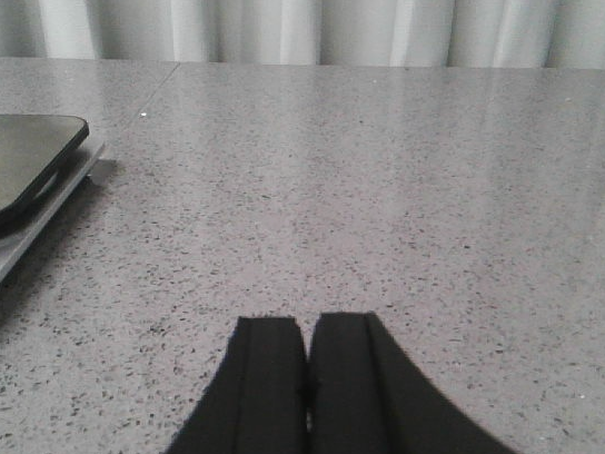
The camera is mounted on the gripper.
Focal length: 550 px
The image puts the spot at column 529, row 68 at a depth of 670 millimeters.
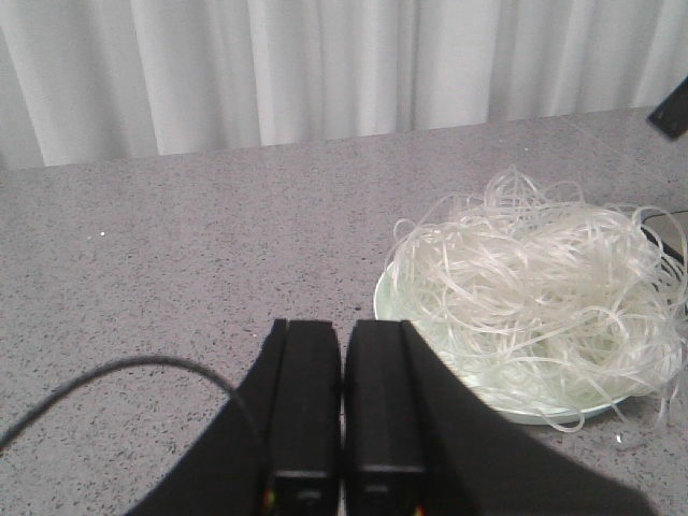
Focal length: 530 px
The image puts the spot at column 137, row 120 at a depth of 660 millimeters.
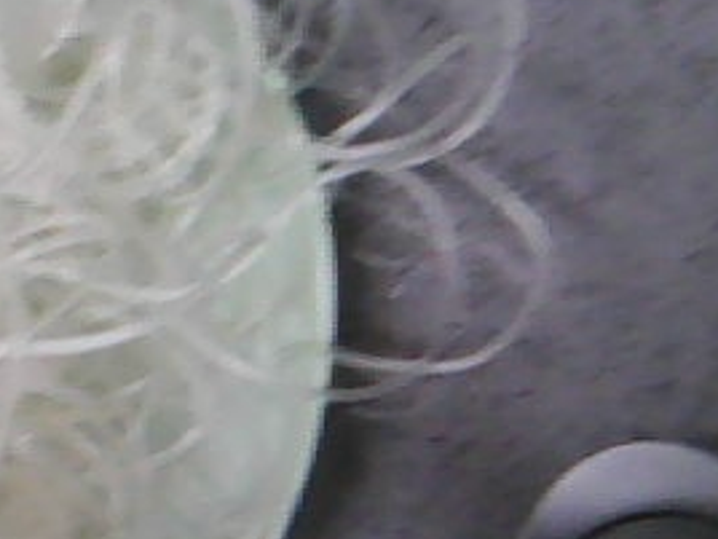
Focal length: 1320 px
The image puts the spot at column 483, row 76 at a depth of 260 millimeters.
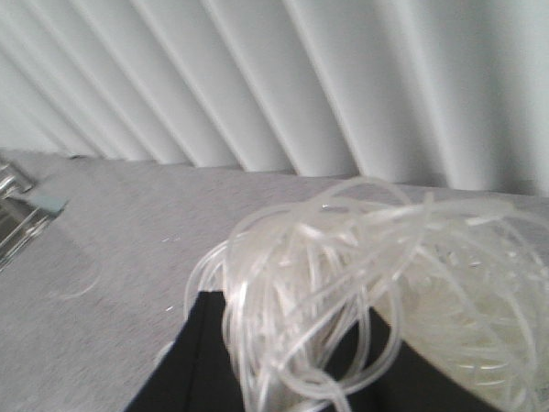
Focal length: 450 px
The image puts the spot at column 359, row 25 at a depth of 522 millimeters.
